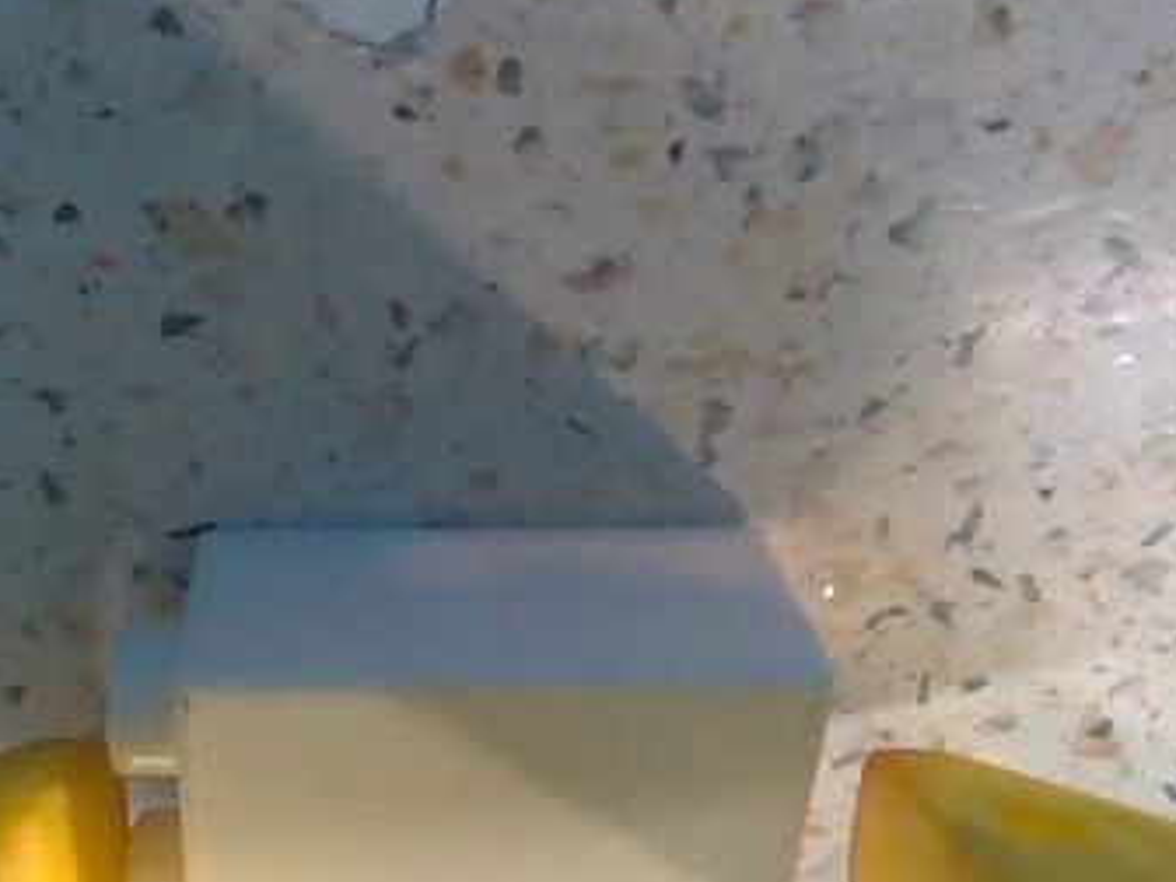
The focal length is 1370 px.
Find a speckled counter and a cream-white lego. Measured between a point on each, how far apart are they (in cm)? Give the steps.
Speckled counter: pixel (925, 8), depth ~ 7.8 cm
Cream-white lego: pixel (488, 789), depth ~ 8.2 cm
Offset in the image plane ~ 5.3 cm
Depth offset = 8.2 - 7.8 = 0.4 cm
Straight-line distance = sqrt(offset in the image plane**2 + depth offset**2) = sqrt(5.3**2 + 0.4**2) = 5.3 cm
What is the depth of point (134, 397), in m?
0.086
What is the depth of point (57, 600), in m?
0.092
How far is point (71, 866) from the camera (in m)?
0.082
